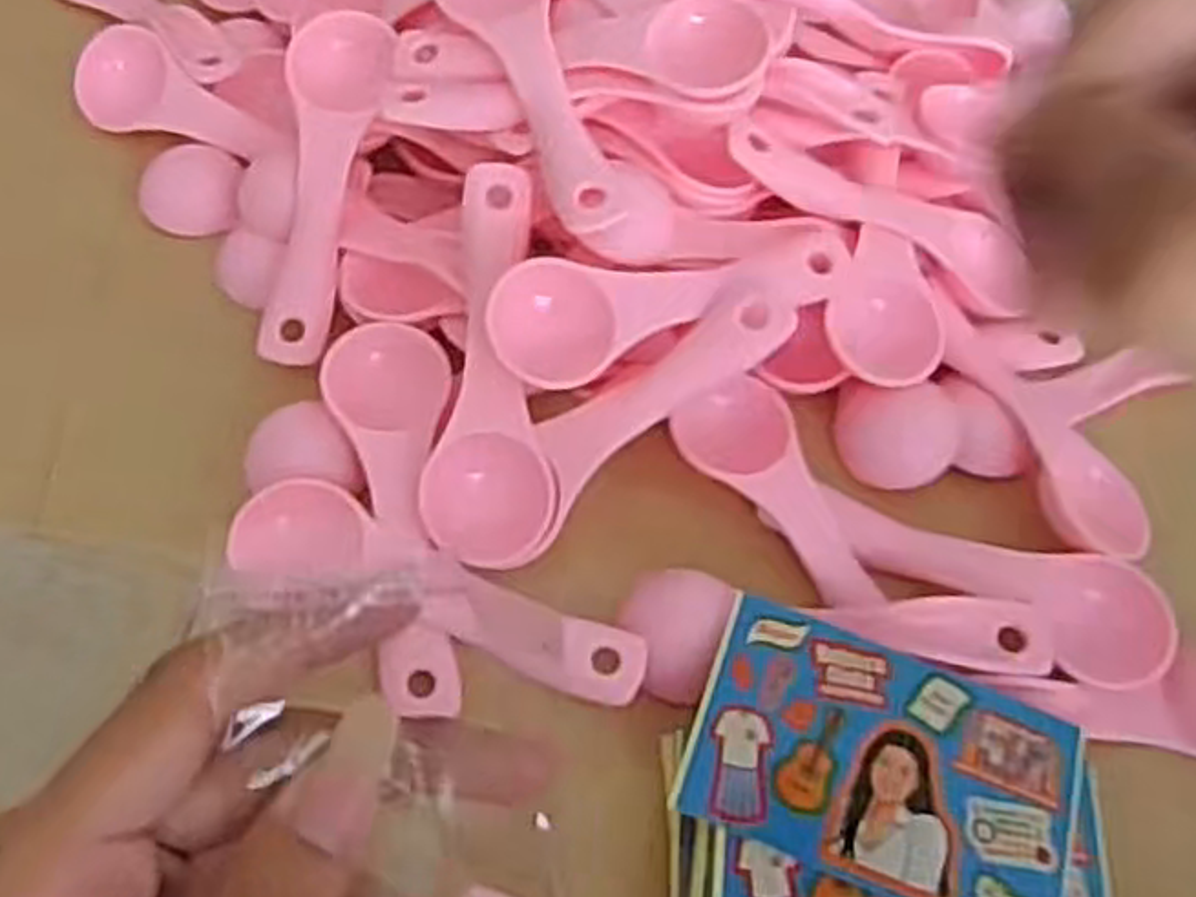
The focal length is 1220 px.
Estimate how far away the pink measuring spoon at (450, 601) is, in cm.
32.6
